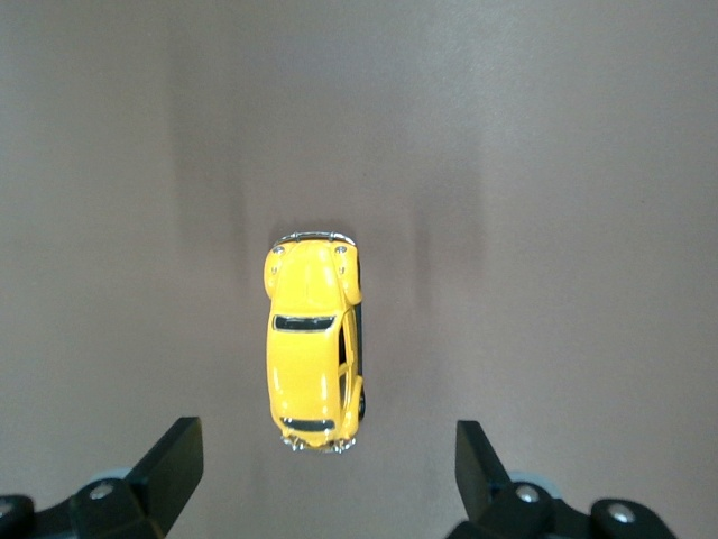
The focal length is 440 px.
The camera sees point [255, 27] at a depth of 21.9 cm.
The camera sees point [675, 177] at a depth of 20.1 cm.
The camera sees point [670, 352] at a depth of 21.0 cm.
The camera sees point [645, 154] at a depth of 20.2 cm.
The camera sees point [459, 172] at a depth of 21.4 cm.
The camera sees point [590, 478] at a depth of 22.1 cm.
